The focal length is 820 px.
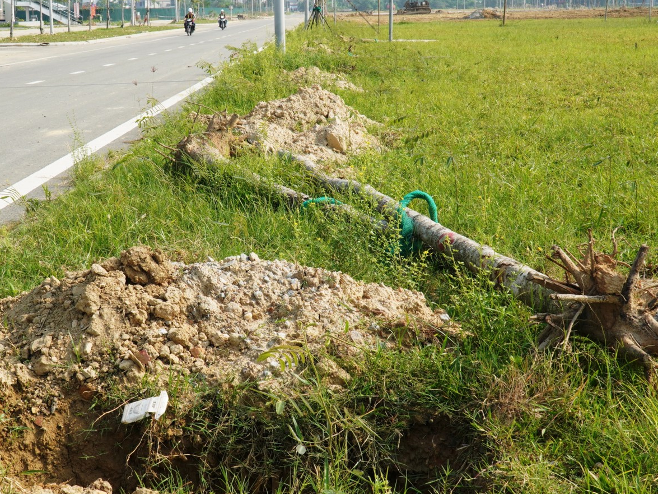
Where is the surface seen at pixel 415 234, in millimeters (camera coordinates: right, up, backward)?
(542, 82, -5217)

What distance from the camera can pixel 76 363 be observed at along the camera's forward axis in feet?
11.7

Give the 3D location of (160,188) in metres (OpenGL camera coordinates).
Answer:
(-1.35, 0.47, -6.45)

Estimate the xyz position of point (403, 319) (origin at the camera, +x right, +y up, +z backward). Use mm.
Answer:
(359, -354, -3999)

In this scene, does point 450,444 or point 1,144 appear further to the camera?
point 1,144

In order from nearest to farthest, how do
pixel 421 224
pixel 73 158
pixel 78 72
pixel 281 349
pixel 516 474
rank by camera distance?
pixel 516 474 → pixel 281 349 → pixel 421 224 → pixel 73 158 → pixel 78 72

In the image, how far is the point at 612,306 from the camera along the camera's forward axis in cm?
368

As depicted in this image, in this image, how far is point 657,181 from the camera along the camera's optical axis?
6884 millimetres

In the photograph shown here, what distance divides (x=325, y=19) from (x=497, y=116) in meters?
21.3

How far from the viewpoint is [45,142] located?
964 centimetres

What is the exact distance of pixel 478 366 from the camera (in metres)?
3.61

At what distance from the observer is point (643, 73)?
52.9 feet

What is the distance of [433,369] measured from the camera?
3.61 m

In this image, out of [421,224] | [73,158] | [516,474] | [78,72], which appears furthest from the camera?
[78,72]

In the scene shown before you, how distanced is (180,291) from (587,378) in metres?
1.91

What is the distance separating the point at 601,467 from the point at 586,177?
4429 millimetres

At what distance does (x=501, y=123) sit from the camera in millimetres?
10009

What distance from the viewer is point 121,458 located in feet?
11.0

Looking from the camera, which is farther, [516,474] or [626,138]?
[626,138]

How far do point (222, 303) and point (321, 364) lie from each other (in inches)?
27.7

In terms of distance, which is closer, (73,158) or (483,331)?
(483,331)

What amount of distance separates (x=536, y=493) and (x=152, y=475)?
4.92 ft

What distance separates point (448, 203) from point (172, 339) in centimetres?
304
